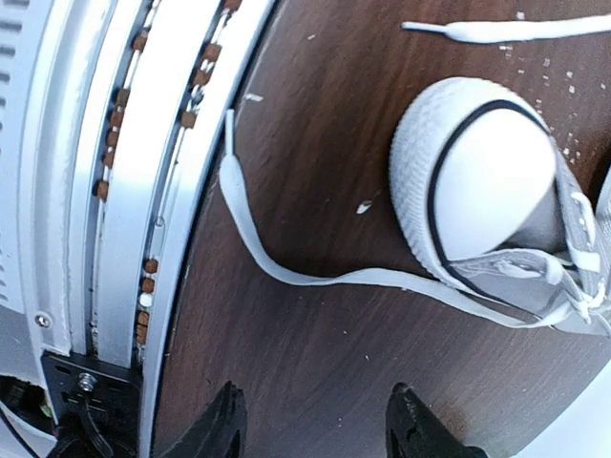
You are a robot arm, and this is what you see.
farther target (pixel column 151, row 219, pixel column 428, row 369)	Pixel column 428, row 369.
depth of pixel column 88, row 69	96 mm.
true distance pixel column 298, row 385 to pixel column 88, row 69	210 mm.
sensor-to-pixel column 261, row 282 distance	156 mm.
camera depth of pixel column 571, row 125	150 mm.
